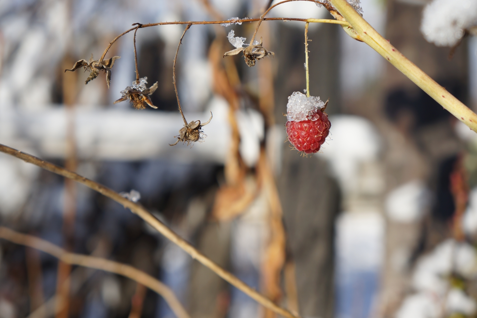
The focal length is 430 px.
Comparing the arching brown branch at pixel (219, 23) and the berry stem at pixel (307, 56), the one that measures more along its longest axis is the arching brown branch.
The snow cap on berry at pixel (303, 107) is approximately 1.4 cm in width.
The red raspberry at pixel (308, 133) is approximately 1.4 cm in width.
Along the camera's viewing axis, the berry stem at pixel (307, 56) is 13.8 cm out.
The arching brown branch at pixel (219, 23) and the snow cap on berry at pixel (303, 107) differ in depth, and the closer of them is the arching brown branch.
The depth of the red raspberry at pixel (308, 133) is 17.8 cm.
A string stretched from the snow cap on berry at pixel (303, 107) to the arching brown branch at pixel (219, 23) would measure 4.4 cm.
